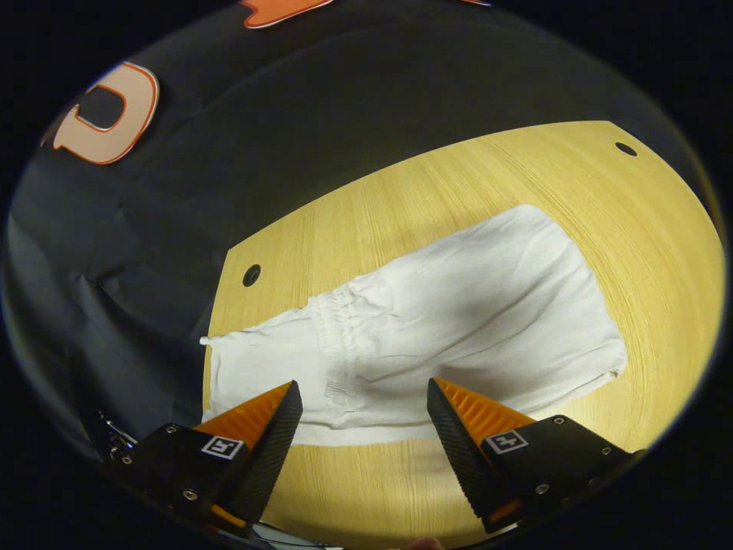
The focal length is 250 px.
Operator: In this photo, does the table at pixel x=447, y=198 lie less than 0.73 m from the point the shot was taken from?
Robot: Yes.
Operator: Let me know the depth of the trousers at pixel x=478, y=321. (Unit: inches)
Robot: 7.9 in.
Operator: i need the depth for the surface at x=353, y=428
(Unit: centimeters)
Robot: 20.4 cm.
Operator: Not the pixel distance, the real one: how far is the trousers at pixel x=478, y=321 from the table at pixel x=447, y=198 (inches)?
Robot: 8.4 in.
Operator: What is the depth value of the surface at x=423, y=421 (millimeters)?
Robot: 178 mm.
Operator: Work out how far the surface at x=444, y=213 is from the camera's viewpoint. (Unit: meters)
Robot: 0.316 m.
